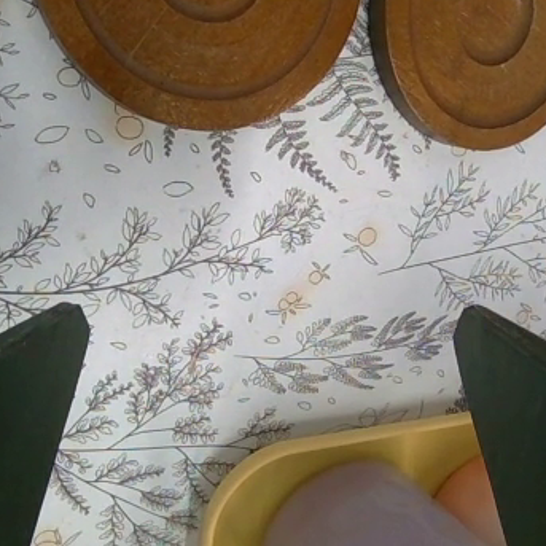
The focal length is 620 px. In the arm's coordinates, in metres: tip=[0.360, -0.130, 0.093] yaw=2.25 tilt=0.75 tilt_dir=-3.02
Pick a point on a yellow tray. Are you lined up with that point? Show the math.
Yellow tray: pixel (427, 449)
Spot straight below the gripper: (170, 238)
Offset right in the image ≈ 0.121 m
Offset up in the image ≈ -0.117 m
Image right, in the arm's axes = (cos(yaw), sin(yaw)) = (cos(2.25), sin(2.25)) = (-0.628, 0.778)
Image up, in the arm's axes = (-sin(yaw), cos(yaw)) = (-0.778, -0.628)
Move = offset right · image right + offset up · image up = 0.121 · (-0.628, 0.778) + (-0.117) · (-0.778, -0.628) = (0.015, 0.168) m
Target = tip + move = (0.360, -0.130) + (0.015, 0.168) = (0.375, 0.038) m
Distance to move = √(0.015² + 0.168²) = 0.169 m
Lined up (within 0.02 m)? 0.169 ≥ 0.02, so no
